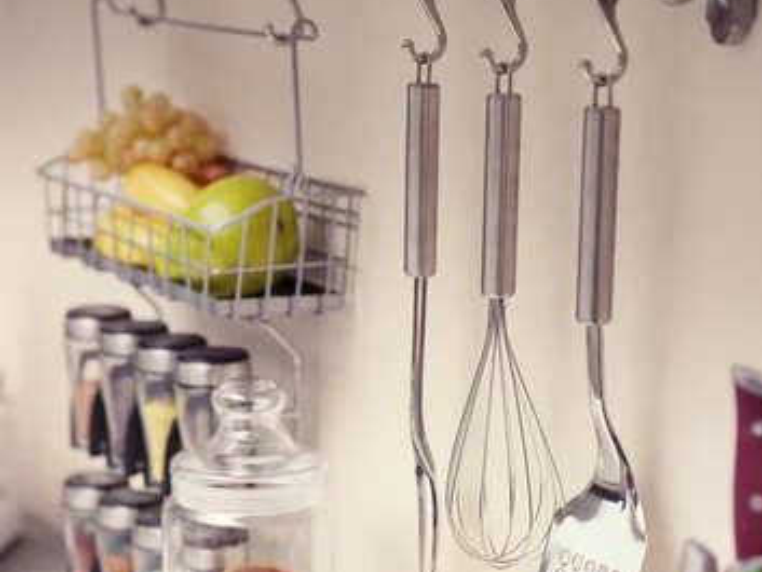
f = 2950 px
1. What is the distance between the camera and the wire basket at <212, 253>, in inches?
approximately 65.6in
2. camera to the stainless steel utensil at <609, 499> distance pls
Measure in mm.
approximately 1459mm
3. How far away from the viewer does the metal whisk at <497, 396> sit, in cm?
approximately 157.3cm
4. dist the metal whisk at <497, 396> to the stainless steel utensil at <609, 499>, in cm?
approximately 13.6cm
